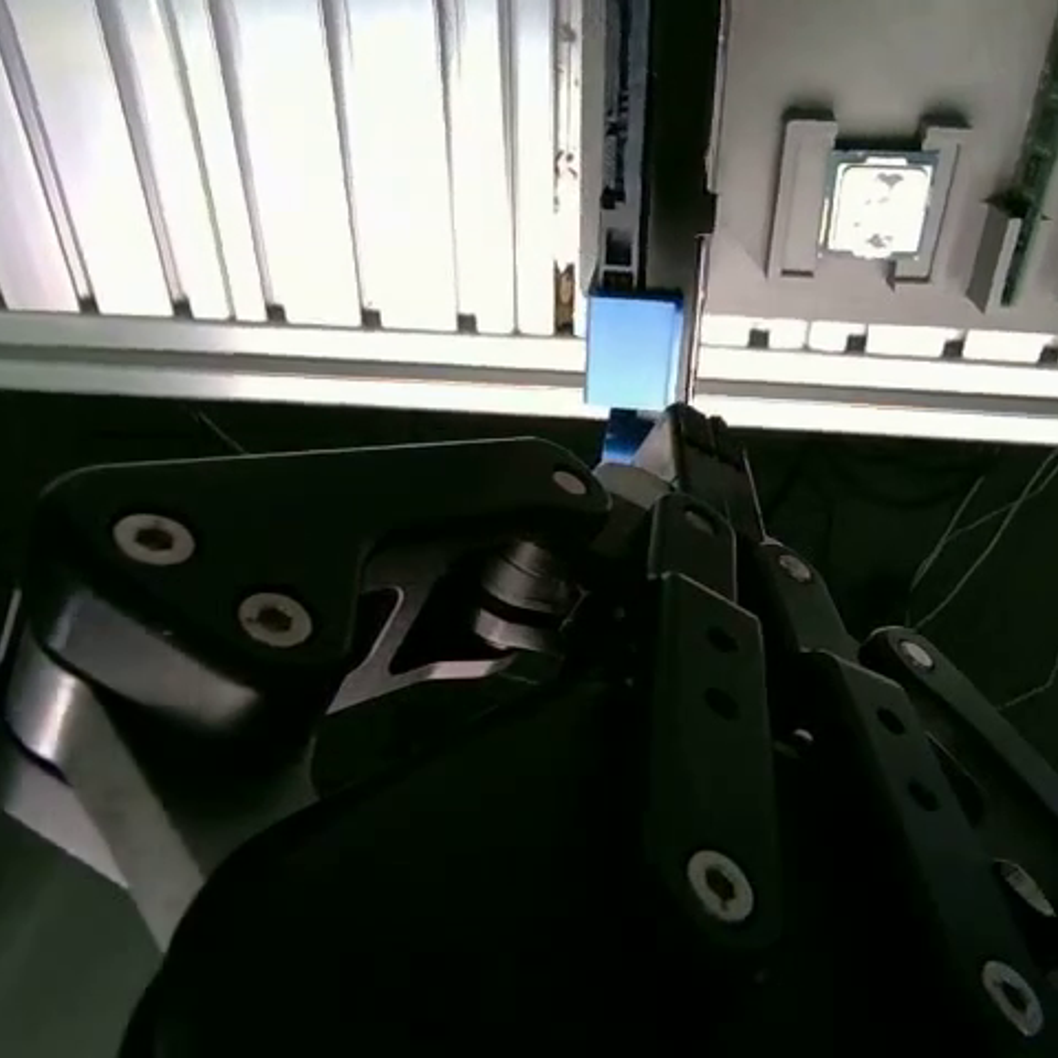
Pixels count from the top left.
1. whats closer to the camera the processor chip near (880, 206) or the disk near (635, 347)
The disk is nearer.
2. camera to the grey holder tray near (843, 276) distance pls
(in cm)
32.9 cm.
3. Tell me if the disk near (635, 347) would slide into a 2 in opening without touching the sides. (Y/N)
Y.
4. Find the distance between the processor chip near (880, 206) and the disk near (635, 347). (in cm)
It's about 16.2 cm.
